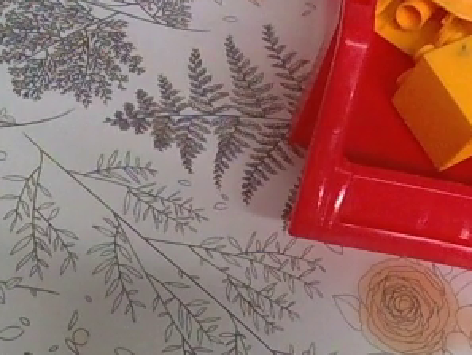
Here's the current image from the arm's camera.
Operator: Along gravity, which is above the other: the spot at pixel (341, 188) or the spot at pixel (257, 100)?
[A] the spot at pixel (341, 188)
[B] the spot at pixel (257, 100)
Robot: [A] the spot at pixel (341, 188)
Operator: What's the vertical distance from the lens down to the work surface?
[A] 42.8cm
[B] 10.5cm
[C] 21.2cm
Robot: [C] 21.2cm
